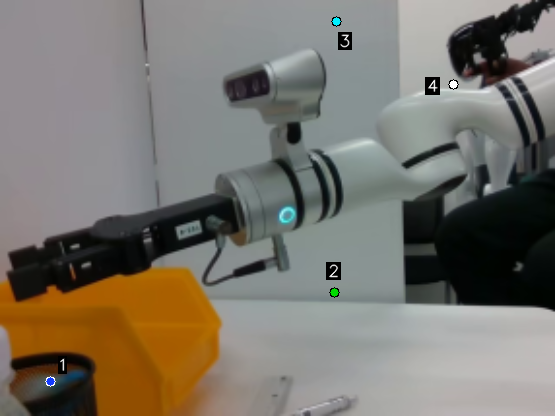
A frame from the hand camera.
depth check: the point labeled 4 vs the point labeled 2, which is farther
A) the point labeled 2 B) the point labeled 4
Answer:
B
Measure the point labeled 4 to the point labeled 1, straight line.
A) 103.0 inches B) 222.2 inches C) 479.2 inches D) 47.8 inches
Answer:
A
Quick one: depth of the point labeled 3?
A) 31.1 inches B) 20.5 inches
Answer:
A
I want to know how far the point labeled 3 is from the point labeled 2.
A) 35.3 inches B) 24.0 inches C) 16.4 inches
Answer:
C
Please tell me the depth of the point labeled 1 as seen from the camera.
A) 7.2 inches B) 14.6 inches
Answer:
B
